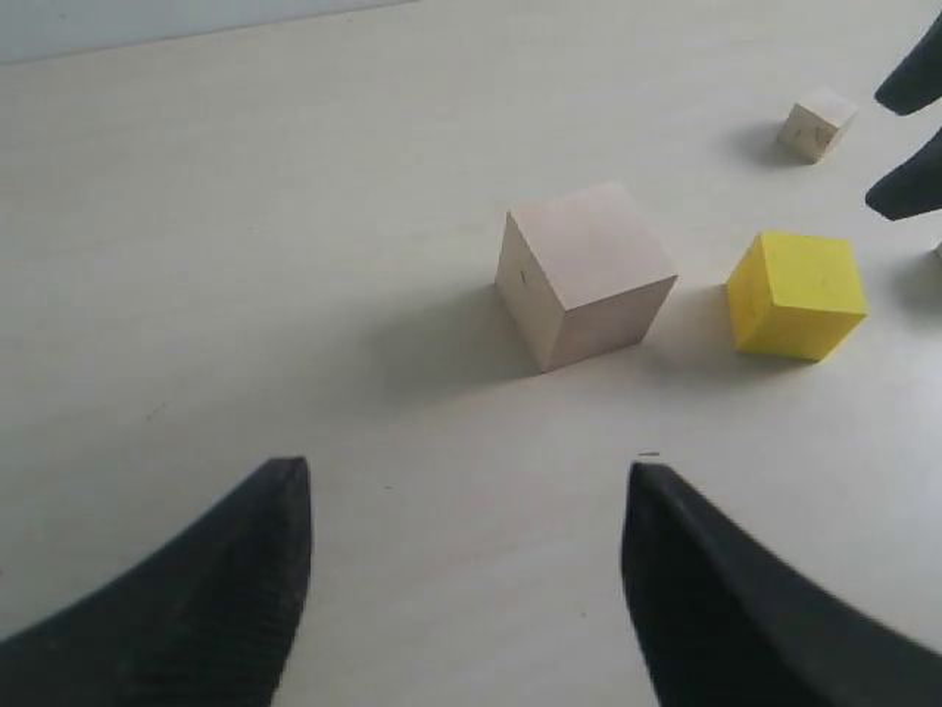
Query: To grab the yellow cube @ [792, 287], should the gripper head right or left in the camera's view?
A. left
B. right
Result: B
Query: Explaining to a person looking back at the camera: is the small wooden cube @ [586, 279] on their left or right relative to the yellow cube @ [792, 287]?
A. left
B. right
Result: B
